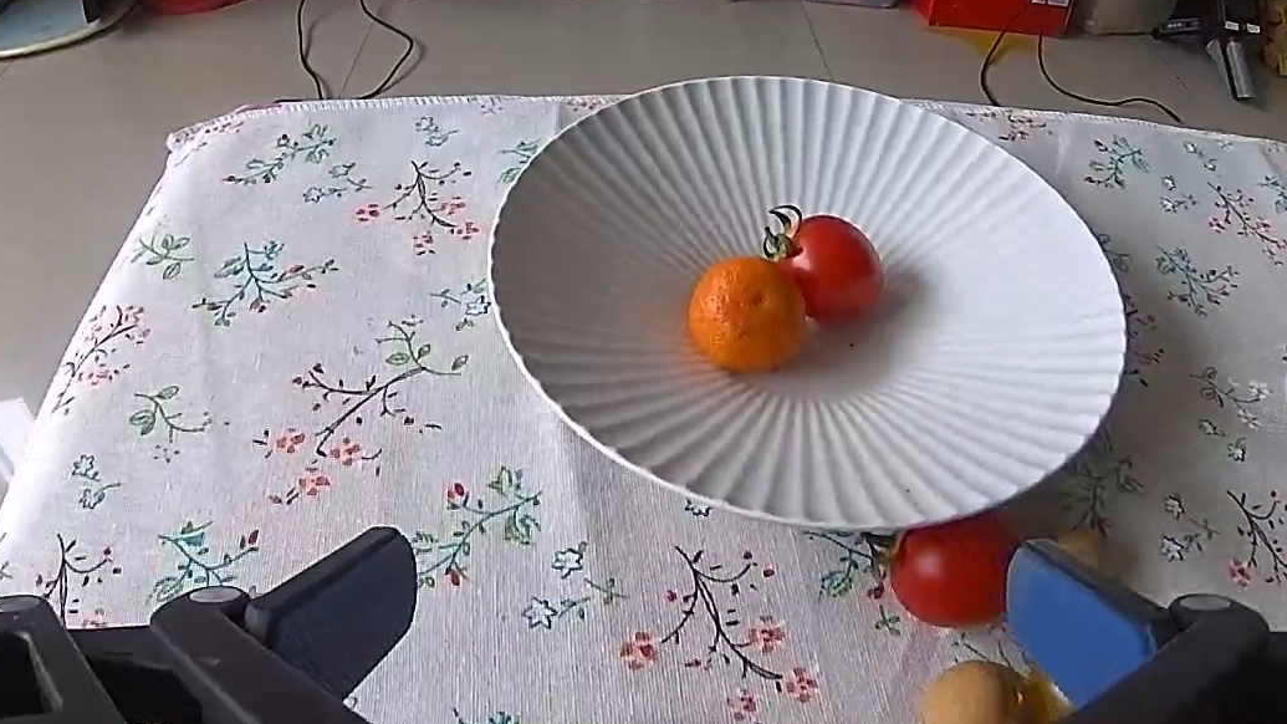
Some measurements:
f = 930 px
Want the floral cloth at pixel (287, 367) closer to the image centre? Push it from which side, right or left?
Left.

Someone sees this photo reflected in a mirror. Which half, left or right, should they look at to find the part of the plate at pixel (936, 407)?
Left.

